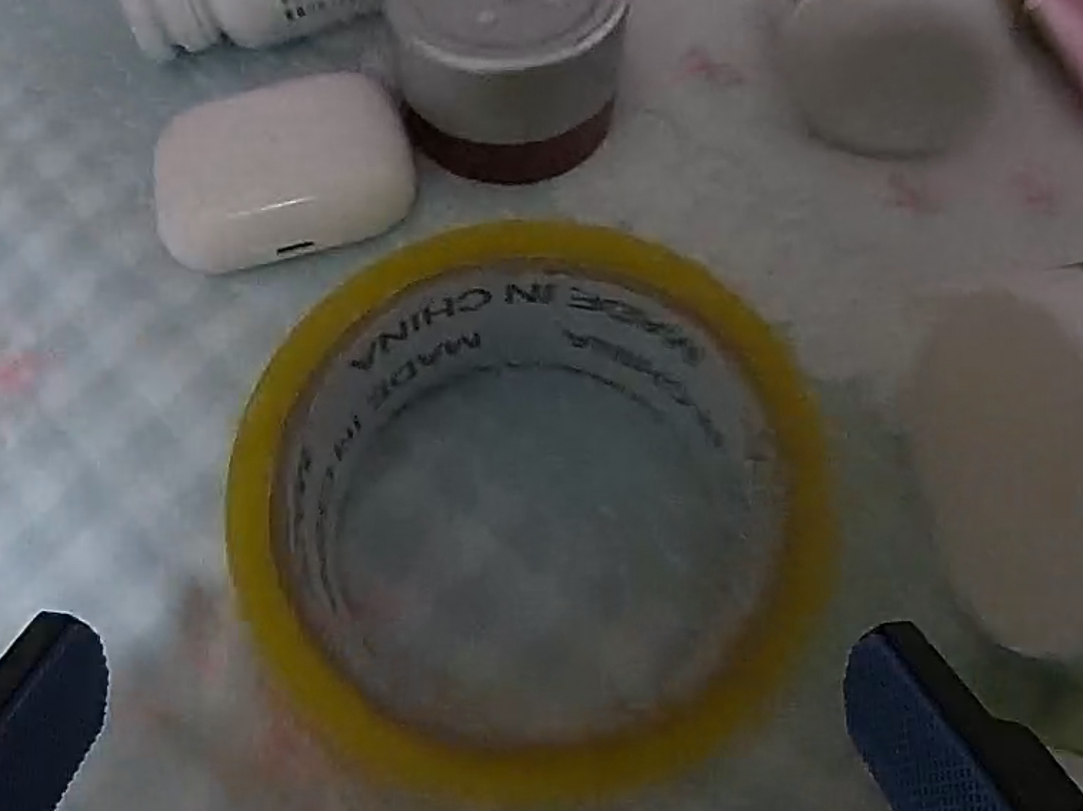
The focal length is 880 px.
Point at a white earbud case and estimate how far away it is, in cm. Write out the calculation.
Pixel: (280, 174)
Edge pixels: (153, 201), (409, 142)
Span in the image = √((409 − 153)² + (201 − 142)²) = 263 px
Real span ≈ 5.8 cm
Distance = focal length × real span / span in the image = 880 × 5.8 / 263 = 19.4 cm
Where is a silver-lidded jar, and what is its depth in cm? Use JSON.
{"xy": [516, 53], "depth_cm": 16.7}
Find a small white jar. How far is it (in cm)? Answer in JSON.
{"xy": [887, 24], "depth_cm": 16.5}
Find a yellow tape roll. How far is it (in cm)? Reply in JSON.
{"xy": [530, 510], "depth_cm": 16.5}
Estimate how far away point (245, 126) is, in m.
0.184
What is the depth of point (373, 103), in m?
0.188
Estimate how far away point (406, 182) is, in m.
0.187
